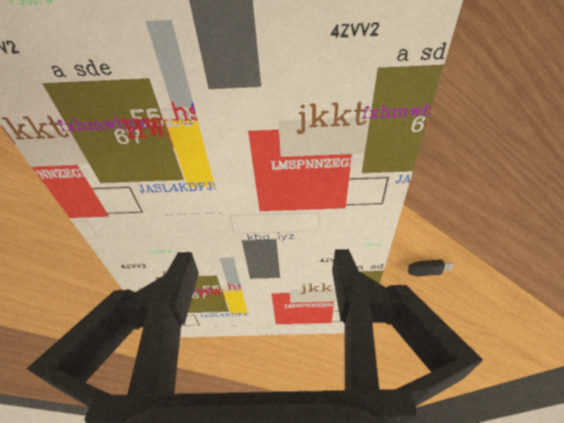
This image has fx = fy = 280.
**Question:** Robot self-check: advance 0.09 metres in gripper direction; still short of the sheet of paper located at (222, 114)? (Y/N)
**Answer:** N

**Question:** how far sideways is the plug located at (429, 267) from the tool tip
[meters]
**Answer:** right 0.114 metres

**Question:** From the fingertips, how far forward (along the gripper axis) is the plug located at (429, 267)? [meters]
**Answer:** 0.044 metres

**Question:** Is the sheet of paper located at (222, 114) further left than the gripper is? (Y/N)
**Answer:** Y

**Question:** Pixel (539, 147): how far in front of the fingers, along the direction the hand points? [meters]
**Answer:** 0.050 metres

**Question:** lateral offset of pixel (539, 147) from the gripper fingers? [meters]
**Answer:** right 0.145 metres

